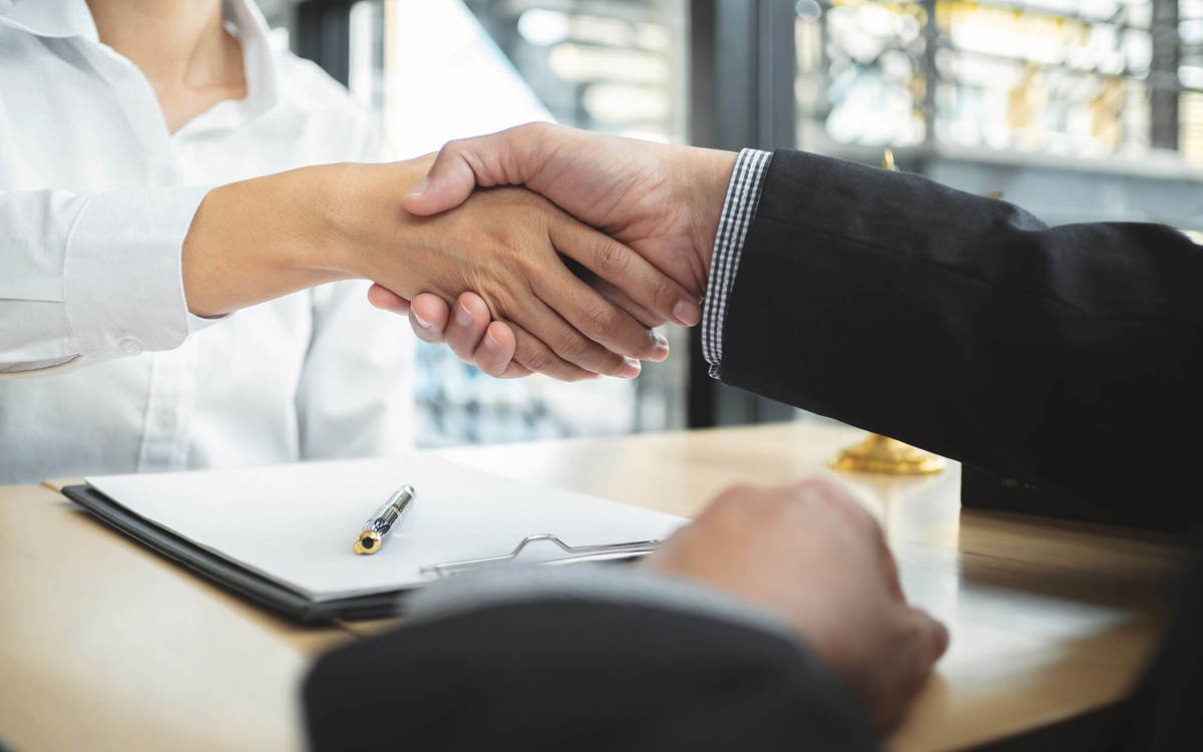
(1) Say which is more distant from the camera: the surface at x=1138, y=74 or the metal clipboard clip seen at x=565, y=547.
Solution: The surface at x=1138, y=74.
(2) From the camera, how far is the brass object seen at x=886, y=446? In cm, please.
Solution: 108.9 cm.
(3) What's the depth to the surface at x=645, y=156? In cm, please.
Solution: 91.4 cm.
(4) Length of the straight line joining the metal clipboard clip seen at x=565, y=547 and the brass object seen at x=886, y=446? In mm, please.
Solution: 459 mm.
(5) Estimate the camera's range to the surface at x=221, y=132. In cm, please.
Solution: 123.3 cm.
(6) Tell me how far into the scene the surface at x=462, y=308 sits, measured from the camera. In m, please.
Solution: 1.004 m.
